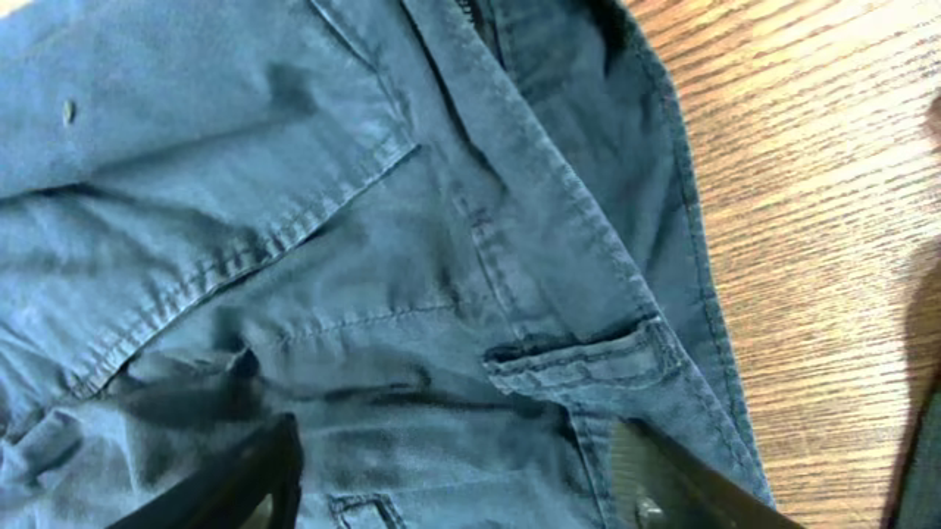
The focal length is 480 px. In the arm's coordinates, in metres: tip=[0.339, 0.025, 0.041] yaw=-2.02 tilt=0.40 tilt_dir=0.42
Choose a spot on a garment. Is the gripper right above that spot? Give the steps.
Garment: pixel (350, 227)
Spot straight below the gripper: (494, 391)
Gap right in the image ~ -0.039 m
Gap up in the image ~ 0.039 m
Image right, in the arm's axes = (cos(yaw), sin(yaw)) = (cos(-2.02), sin(-2.02)) = (-0.434, -0.901)
Image up, in the arm's axes = (-sin(yaw), cos(yaw)) = (0.901, -0.434)
Move = gap right * image right + gap up * image up = -0.039 * (-0.434, -0.901) + 0.039 * (0.901, -0.434) = (0.052, 0.018) m
Target = tip + move = (0.339, 0.025) + (0.052, 0.018) = (0.391, 0.043) m
Distance to move = sqrt(0.052**2 + 0.018**2) = 0.055 m
Lined up (within 0.02 m)? 0.055 >= 0.02, so no
